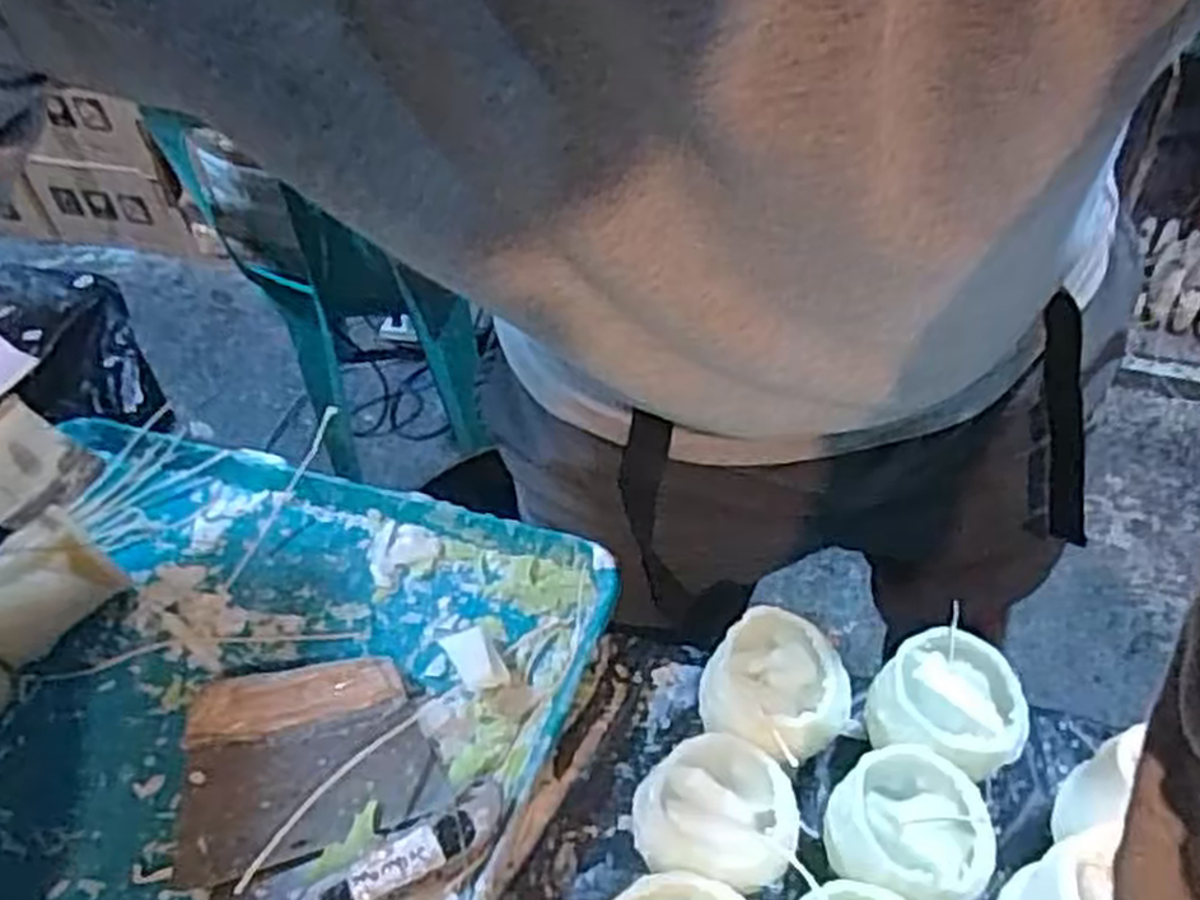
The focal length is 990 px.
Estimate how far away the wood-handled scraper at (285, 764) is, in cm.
55.3
